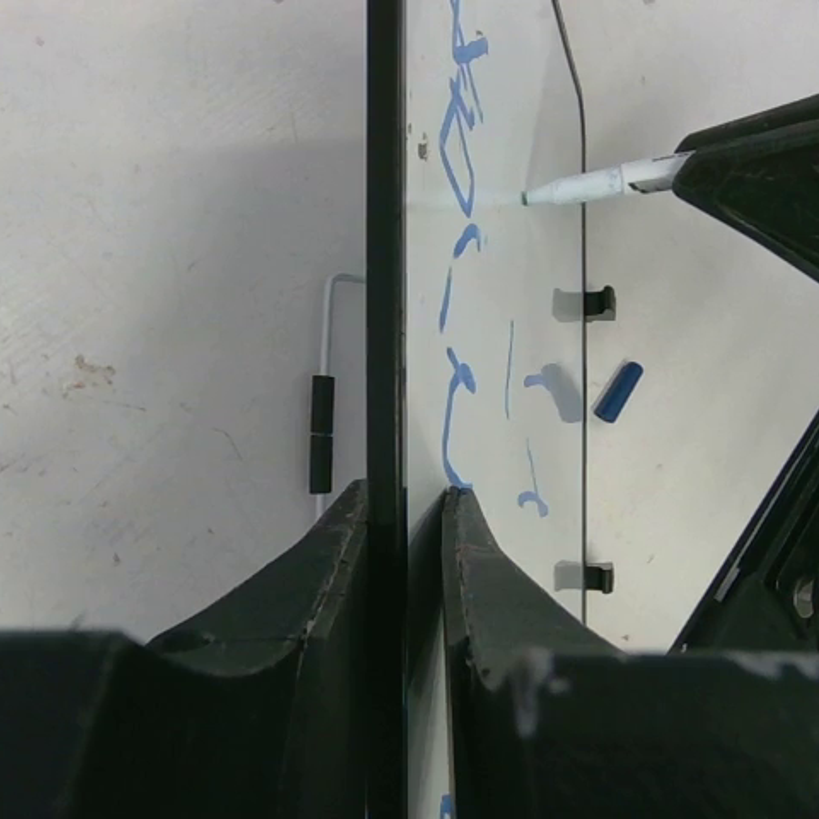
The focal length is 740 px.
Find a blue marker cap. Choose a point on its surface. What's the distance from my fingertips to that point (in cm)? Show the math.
Where the fingertips would meet: pixel (410, 503), depth ≈ 14.9 cm
Blue marker cap: pixel (618, 393), depth ≈ 43.3 cm
Forward = object depth − fingertip depth = 43.3 − 14.9 = 28.4 cm
Right of the fingertips ≈ 11.2 cm
Down from the fingertips ≈ -3.2 cm
Straight-line distance = √(forward² + right² + down²) = √(28.4² + 11.2² + (-3.2)²) = 30.7 cm
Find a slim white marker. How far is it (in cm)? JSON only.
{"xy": [638, 178], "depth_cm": 21.6}
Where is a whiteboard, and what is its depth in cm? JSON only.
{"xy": [492, 103], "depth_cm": 18.6}
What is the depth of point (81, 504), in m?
0.284
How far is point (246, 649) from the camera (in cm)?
7.1
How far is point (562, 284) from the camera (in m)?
0.317
